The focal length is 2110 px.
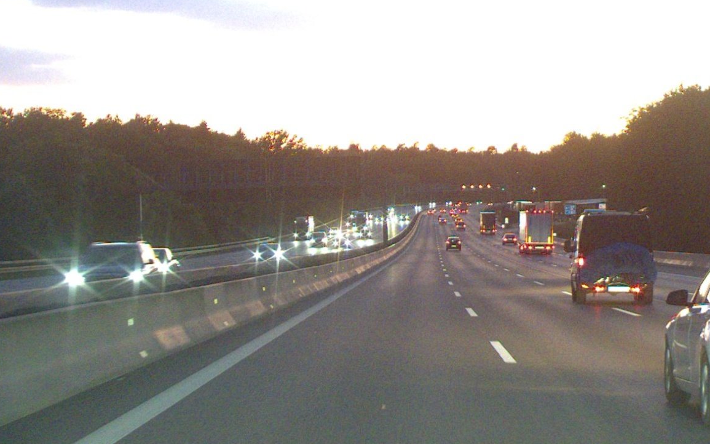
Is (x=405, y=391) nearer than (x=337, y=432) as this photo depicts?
No

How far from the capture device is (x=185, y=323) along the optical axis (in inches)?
1157

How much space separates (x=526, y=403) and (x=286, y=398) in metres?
2.24

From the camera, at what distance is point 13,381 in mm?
17709

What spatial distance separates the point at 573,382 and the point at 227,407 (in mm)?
4765

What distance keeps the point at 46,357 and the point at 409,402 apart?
10.9ft

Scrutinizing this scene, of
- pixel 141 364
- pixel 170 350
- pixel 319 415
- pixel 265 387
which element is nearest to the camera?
pixel 319 415

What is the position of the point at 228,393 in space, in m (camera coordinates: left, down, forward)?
(1.21, 1.63, 20.26)

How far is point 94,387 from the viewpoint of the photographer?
2080 centimetres

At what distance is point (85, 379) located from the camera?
20.6 meters

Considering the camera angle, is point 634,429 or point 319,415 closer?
point 634,429

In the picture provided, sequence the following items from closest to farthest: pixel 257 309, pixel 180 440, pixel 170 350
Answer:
pixel 180 440, pixel 170 350, pixel 257 309

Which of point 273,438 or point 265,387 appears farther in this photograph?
point 265,387

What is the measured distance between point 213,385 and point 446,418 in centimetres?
427

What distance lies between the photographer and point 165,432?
16.3 m

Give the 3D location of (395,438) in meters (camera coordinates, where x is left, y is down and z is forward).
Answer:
(-0.30, 1.61, 15.84)

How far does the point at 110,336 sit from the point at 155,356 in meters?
2.20

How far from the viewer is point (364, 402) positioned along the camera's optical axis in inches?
758

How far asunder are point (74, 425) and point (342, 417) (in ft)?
7.58

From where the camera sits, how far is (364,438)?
51.9 feet

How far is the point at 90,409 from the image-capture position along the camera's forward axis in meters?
18.4

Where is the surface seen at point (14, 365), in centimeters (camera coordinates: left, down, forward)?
(287, 120, 1786)

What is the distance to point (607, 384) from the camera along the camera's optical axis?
21.5 metres
